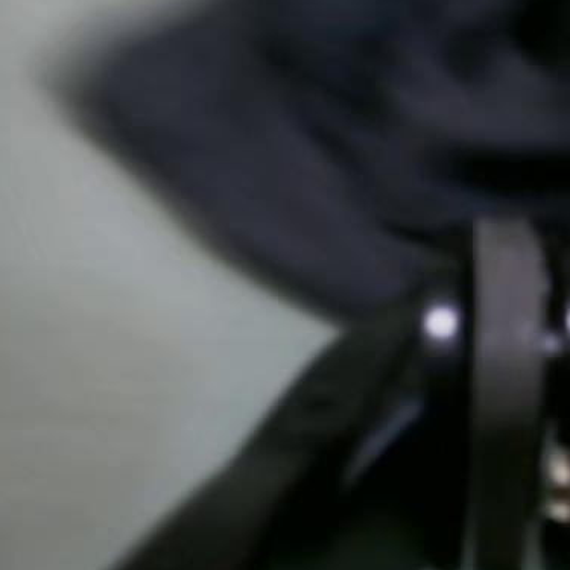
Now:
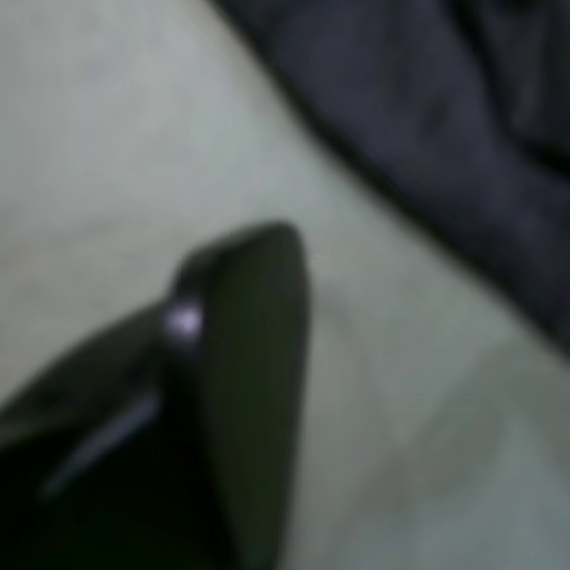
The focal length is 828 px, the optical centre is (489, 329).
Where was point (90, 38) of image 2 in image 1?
[32, 208]
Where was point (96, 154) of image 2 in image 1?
[48, 301]
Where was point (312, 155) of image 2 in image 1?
[226, 272]
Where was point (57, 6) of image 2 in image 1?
[2, 187]
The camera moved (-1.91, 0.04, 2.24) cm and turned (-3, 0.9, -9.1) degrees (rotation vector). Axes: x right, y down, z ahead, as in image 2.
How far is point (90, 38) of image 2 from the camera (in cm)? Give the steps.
Match in image 1: (32, 208)
Lens distortion: small
With the camera's turn undone = (32, 208) rotated by (3, -0.9, 9.1) degrees = (39, 89)
Shift in x = 39 - 90 = -51 px
Pixels from centre = 39 - 489 = -450 px
Depth = (focal length * move right - pixels from centre * move ahead) / shift = (828 * (-1.91) - (-450) * 2.24) / (-51) = (-1581.48 - (-1008)) / (-51) = -573.48 / (-51) = 11.2 cm
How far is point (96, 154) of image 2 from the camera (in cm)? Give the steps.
Match in image 1: (48, 301)
Lens distortion: small
With the camera's turn undone = (48, 301) rotated by (3, -0.9, 9.1) degrees = (42, 186)
Shift in x = 42 - 96 = -54 px
Pixels from centre = 42 - 489 = -447 px
Depth = (focal length * move right - pixels from centre * move ahead) / shift = (828 * (-1.91) - (-447) * 2.24) / (-54) = (-1581.48 - (-1001.28)) / (-54) = -580.2 / (-54) = 10.7 cm
